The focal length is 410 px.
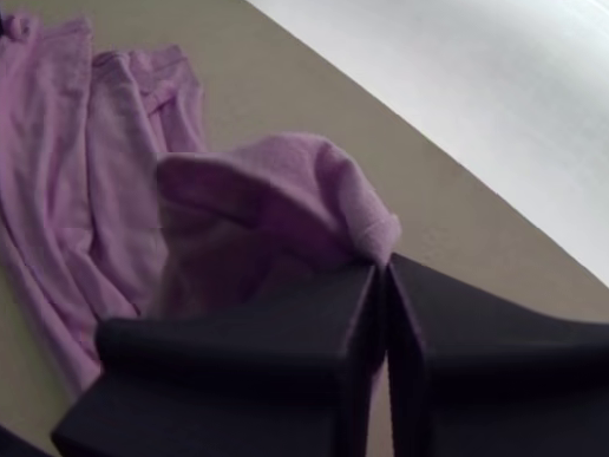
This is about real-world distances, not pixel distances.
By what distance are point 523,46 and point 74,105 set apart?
16.76 inches

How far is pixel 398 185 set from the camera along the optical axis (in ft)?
1.11

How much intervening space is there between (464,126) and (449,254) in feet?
0.65

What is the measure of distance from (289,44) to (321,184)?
0.38 m

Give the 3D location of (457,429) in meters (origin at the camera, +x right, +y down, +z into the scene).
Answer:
(0.014, 0.021, 0.036)

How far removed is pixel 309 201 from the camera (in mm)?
101

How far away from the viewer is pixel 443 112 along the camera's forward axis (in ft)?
1.44

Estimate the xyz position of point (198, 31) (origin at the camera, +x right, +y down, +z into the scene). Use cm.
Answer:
(-12.9, -21.5, 41.2)

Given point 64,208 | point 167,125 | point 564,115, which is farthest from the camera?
point 564,115

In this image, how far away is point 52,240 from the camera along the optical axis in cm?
22.4

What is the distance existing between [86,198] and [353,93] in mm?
277

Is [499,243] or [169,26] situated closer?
[499,243]

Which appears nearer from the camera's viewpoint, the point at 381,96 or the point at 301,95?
the point at 301,95

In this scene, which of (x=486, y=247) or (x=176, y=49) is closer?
(x=486, y=247)

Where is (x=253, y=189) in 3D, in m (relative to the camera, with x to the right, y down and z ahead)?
(-0.013, -0.010, 0.104)

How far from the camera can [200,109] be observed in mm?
341

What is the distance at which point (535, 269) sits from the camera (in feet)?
1.02

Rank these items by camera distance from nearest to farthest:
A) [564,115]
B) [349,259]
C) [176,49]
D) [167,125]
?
[349,259] → [167,125] → [564,115] → [176,49]

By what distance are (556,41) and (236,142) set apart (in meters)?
0.31

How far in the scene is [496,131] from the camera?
1.325 ft

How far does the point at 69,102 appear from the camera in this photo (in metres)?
0.30

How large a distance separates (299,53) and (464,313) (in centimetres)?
42.3

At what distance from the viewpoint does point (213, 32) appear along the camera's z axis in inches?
16.37
